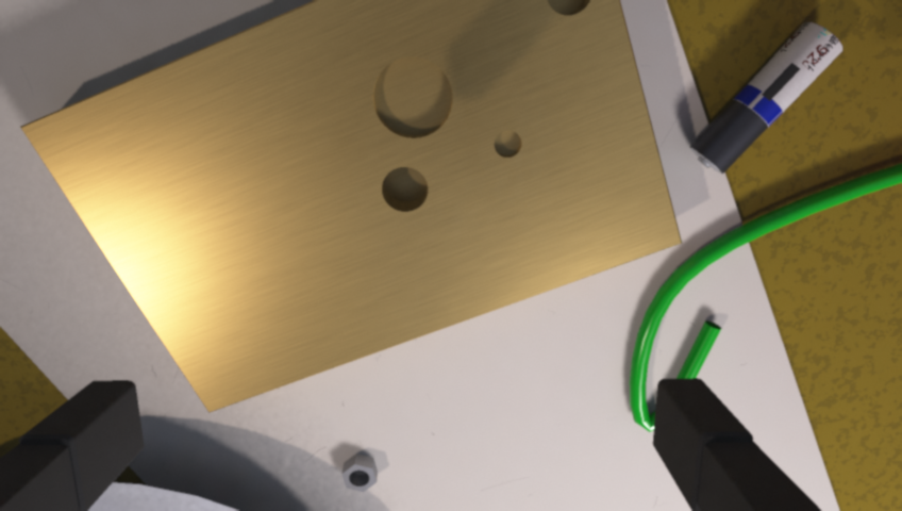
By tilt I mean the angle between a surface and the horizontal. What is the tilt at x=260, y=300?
roughly 0°

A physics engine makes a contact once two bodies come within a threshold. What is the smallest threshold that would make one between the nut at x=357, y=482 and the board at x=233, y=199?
roughly 5.1 centimetres

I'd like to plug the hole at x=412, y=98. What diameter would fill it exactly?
roughly 2.4 centimetres

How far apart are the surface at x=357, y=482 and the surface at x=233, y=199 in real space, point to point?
roughly 13.1 centimetres

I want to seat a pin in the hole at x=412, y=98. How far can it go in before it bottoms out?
roughly 0.4 centimetres

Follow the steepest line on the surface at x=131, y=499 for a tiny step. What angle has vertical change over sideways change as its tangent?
roughly 26°

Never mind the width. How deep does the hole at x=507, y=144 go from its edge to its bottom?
roughly 0.3 centimetres

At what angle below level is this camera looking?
roughly 67°

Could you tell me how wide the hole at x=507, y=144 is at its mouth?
roughly 0.8 centimetres

